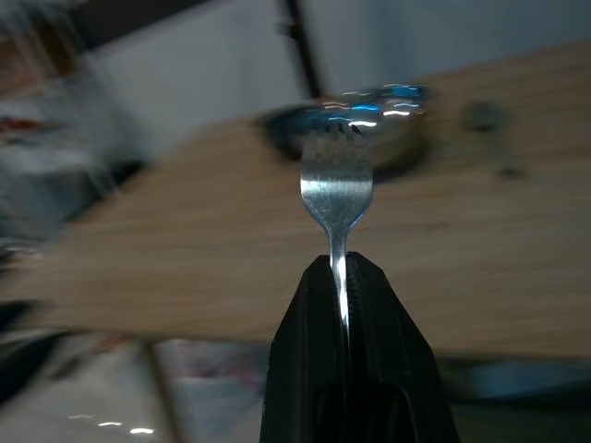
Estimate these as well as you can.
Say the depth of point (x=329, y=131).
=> 6.2 in
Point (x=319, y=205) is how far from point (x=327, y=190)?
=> 0.3 in
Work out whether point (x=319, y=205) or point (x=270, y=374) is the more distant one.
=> point (x=319, y=205)
